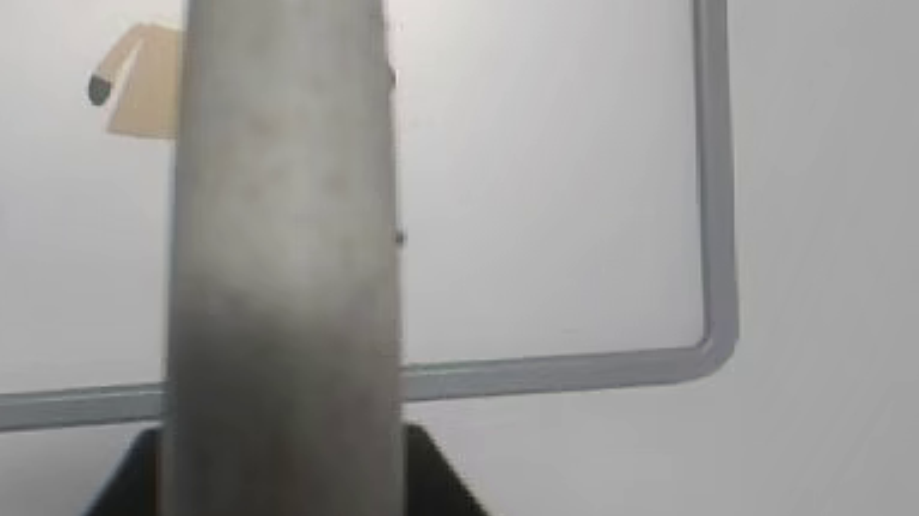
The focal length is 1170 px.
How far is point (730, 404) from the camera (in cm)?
27.9
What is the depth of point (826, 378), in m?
0.280
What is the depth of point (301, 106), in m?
0.083
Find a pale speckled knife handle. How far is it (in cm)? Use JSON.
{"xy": [284, 450], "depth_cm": 8.3}
